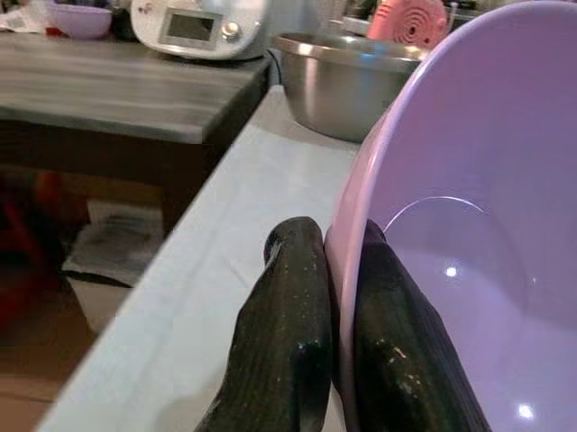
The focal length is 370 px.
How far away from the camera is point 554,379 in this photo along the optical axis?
135mm

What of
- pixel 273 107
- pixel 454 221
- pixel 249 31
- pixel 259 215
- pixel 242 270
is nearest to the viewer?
pixel 454 221

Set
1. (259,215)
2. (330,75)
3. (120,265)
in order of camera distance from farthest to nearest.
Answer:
(120,265)
(330,75)
(259,215)

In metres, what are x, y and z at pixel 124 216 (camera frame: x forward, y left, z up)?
(1.032, 0.464, -0.019)

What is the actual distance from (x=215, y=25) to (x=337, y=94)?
0.451 metres

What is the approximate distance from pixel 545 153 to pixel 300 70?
351 millimetres

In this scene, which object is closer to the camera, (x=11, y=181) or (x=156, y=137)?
(x=156, y=137)

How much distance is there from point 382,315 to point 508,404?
0.110m

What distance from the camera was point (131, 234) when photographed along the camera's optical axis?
96.8 cm

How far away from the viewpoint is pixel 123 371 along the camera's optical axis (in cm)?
15.4

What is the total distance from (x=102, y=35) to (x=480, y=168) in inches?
39.93

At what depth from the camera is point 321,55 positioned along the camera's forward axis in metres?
0.399

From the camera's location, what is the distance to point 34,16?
898mm

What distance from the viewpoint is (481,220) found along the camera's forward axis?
141mm

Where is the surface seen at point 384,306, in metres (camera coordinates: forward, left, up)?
(0.060, -0.016, -0.016)

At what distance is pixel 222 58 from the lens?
739 millimetres

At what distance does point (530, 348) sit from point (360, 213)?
11.9 centimetres

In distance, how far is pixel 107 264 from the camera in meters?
0.874

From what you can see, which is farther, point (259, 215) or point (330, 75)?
point (330, 75)

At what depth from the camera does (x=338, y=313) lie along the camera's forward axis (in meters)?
0.064

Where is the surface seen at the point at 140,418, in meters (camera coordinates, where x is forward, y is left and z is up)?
(0.138, 0.057, -0.080)

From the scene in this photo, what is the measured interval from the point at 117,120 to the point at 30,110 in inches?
4.06

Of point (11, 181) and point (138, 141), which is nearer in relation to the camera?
point (138, 141)
